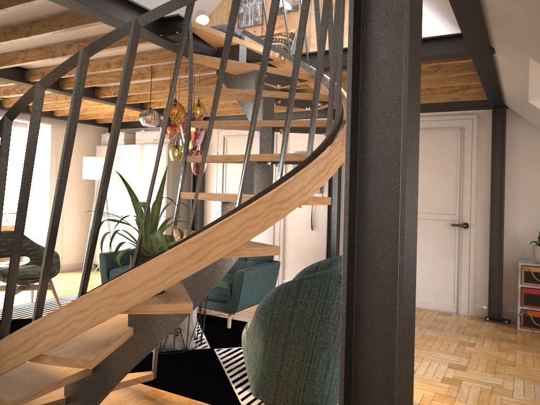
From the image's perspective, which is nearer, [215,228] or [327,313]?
[215,228]

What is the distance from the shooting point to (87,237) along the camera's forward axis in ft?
25.3

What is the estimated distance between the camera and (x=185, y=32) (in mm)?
1992

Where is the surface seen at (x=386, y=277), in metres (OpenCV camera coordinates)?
(0.27, 0.22, 1.06)

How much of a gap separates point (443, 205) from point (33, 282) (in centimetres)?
459

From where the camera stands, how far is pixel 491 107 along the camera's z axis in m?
5.16

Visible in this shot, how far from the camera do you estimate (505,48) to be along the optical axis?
2933mm

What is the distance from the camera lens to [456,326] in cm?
486

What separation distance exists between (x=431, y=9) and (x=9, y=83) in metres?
4.09

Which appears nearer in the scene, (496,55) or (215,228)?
(215,228)

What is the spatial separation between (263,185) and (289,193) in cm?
63

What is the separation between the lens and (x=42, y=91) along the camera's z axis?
80.1 inches

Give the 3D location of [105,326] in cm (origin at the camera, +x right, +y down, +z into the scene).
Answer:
(-83, 72, 236)

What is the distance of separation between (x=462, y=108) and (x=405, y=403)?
192 inches

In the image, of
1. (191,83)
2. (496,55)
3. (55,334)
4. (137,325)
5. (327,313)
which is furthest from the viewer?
(496,55)

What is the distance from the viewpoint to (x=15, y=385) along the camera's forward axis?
7.10 ft

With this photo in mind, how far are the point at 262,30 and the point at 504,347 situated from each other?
196 inches

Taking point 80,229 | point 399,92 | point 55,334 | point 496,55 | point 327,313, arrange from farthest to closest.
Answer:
point 80,229 > point 496,55 > point 327,313 > point 55,334 > point 399,92

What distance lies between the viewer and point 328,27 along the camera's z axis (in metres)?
3.26

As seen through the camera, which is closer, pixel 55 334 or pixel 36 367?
pixel 55 334

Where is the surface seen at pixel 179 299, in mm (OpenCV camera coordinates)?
(-392, 503, 2014)

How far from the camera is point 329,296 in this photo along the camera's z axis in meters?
2.69

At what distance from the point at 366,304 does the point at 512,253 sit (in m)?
4.79
